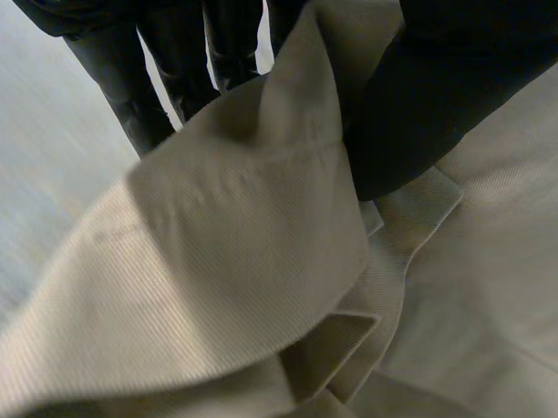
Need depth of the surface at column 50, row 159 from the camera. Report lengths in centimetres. Looks like 61.2 centimetres.
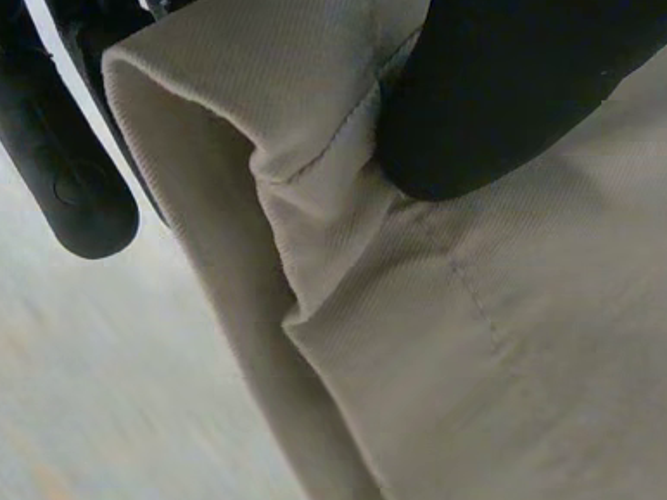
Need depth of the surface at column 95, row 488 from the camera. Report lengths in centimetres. Looks like 56.0 centimetres.
